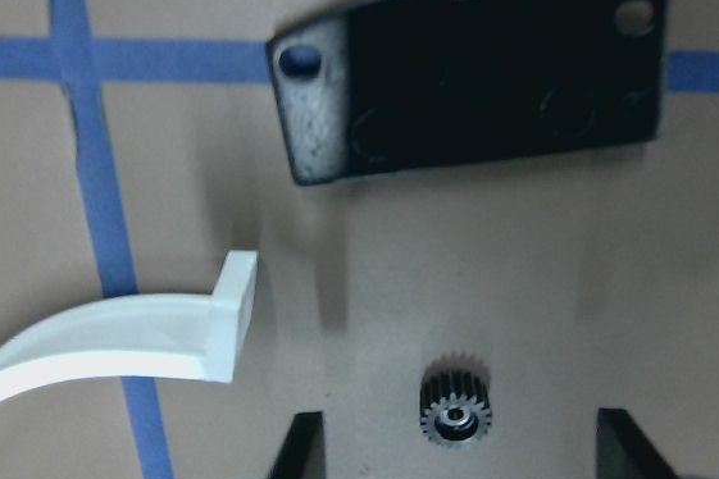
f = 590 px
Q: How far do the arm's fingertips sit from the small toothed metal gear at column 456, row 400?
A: approximately 1.5 centimeters
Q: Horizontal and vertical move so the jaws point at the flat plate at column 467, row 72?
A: 0.0 centimeters to the right, 9.4 centimeters up
